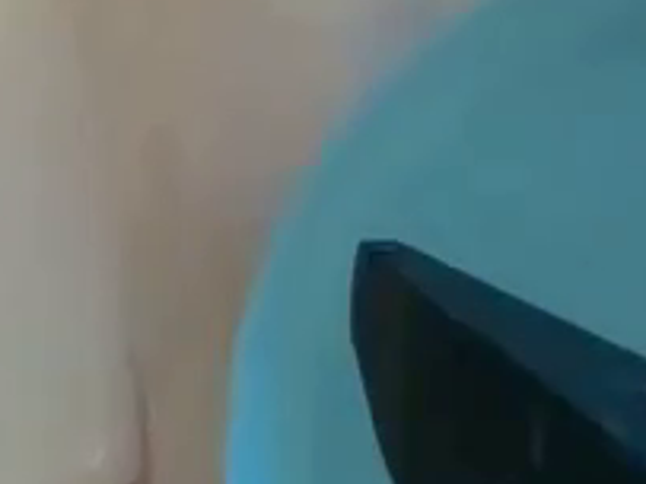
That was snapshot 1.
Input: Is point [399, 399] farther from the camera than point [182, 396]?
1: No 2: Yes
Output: 1
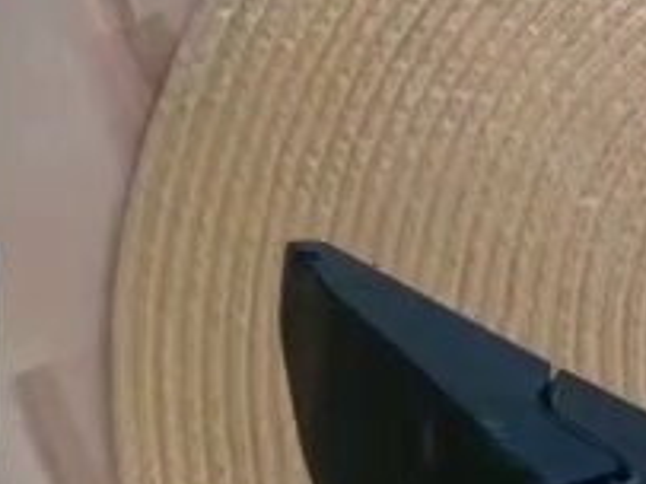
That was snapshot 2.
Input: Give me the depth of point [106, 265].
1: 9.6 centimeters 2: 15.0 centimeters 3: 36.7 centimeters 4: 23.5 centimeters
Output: 4
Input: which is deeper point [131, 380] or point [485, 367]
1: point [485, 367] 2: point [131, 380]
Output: 2
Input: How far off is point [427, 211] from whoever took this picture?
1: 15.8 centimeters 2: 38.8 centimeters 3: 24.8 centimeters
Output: 3
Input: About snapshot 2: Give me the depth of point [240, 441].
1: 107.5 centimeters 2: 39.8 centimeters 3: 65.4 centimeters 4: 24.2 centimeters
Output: 4
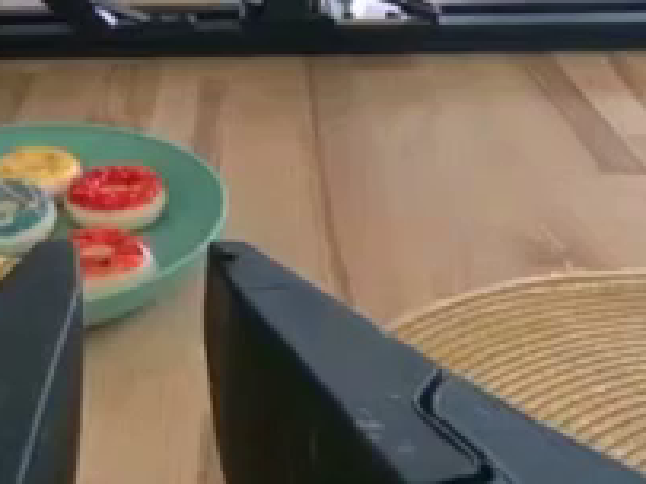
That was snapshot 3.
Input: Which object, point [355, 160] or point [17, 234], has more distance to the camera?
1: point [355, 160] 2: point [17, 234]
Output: 1
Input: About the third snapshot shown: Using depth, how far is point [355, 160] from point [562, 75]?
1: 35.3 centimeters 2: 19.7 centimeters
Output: 2
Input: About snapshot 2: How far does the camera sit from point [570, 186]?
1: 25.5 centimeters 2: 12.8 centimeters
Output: 1
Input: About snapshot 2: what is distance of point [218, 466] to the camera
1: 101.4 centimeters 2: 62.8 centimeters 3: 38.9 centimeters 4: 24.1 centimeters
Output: 4
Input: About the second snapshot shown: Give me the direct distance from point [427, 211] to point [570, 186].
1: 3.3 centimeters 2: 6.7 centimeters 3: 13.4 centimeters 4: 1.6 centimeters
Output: 1
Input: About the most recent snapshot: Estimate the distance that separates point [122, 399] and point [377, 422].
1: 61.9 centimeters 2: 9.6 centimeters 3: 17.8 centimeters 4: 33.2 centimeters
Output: 4
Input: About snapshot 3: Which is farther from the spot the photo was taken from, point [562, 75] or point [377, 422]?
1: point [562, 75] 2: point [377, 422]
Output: 1
